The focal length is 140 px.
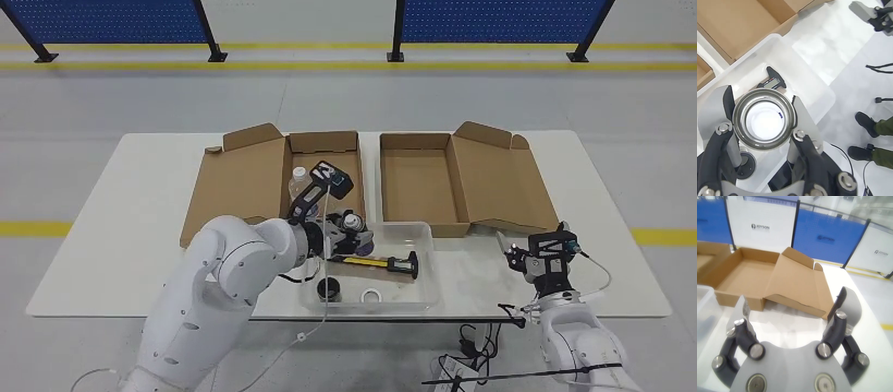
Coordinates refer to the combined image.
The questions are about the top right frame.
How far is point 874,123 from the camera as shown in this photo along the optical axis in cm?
134.5

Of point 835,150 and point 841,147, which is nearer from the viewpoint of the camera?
point 835,150

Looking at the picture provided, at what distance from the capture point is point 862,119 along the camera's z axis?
1355 mm

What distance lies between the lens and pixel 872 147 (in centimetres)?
131.2

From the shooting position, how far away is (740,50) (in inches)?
14.18

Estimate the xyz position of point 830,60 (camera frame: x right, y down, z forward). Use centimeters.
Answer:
(11.0, -11.8, 47.1)

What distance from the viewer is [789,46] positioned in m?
0.307

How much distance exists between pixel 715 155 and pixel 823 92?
0.965ft

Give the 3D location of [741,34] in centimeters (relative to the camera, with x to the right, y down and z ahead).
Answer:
(-14.4, -17.4, 37.1)

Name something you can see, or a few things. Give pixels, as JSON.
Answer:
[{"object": "smooth metal ring", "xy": [762, 147]}, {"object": "clear bin", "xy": [815, 85]}]

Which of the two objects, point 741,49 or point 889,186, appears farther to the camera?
point 889,186

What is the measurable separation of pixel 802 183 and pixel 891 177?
5.706 feet

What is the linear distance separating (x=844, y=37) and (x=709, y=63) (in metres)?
0.438

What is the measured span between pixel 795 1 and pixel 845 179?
43.2 cm

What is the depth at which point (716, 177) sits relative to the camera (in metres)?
0.062

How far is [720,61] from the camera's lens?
13.16 inches

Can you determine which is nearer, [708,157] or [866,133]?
[708,157]

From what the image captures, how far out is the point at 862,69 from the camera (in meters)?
1.570
